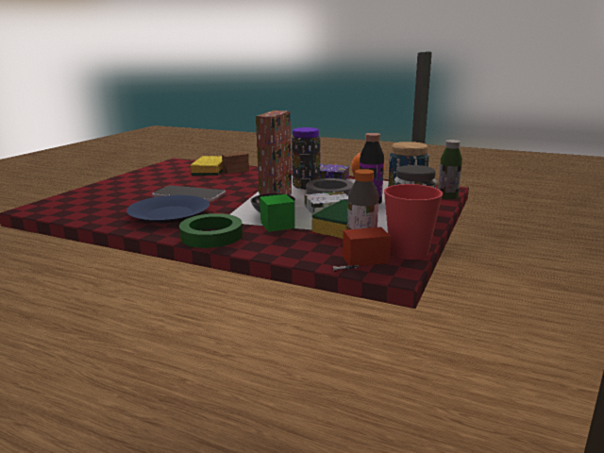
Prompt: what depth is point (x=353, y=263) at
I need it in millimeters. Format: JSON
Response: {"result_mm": 752}

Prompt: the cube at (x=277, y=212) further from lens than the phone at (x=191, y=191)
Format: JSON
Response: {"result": false}

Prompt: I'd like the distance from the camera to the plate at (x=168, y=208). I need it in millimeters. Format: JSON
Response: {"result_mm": 1022}

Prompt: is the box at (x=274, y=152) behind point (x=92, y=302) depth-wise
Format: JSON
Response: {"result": false}

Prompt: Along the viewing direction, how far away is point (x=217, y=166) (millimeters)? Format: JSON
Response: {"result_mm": 1279}

